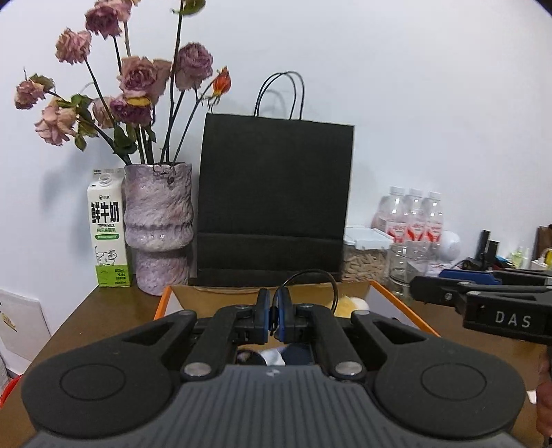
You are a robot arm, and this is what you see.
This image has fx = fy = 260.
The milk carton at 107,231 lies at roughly 16.5 in from the camera.
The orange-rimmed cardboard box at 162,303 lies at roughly 11.7 in from the camera.
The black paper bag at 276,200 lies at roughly 17.1 in from the camera.
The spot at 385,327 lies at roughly 3.2 in from the camera.
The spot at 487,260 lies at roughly 24.2 in from the camera.
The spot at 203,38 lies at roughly 16.8 in from the camera.
